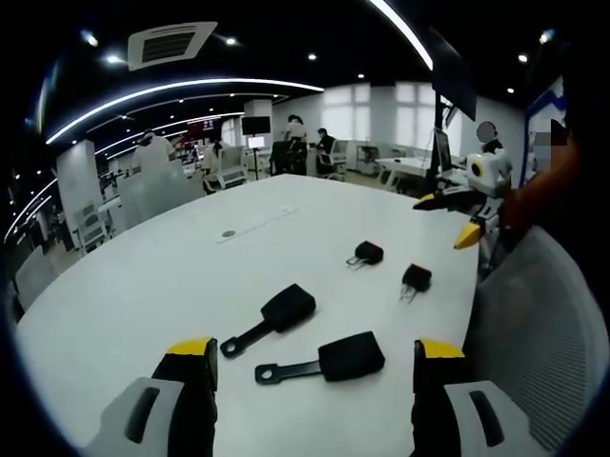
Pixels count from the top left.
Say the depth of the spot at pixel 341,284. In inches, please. Approximately 14.5 inches.
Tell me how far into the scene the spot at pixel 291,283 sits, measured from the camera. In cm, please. Depth: 37.5 centimeters.
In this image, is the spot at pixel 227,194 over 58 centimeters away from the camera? Yep.
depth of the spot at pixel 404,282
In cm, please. 35.0 centimeters or so.
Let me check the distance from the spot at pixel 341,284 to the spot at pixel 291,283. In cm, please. That's roughly 9.5 centimeters.
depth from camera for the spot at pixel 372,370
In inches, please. I'd estimate 8.3 inches.
